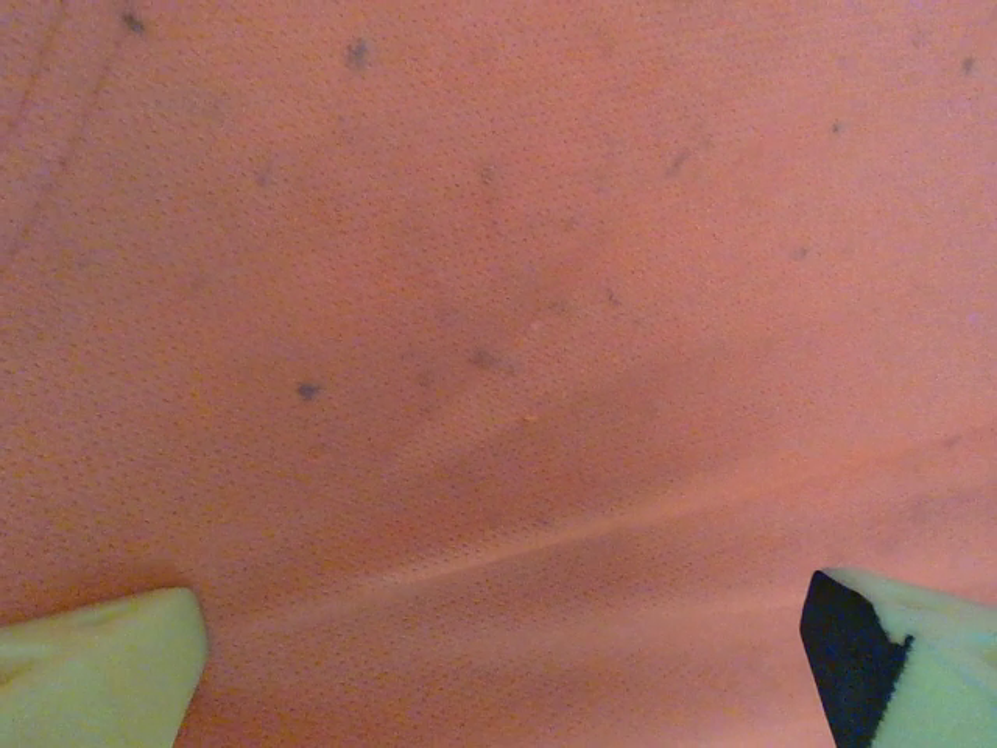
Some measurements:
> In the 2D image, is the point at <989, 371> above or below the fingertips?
Above.
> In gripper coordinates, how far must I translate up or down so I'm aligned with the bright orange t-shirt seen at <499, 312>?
Up 3.8 cm.
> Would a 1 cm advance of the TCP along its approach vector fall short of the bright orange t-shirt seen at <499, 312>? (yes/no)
Yes.
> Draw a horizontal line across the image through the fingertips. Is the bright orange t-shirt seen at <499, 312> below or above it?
Above.
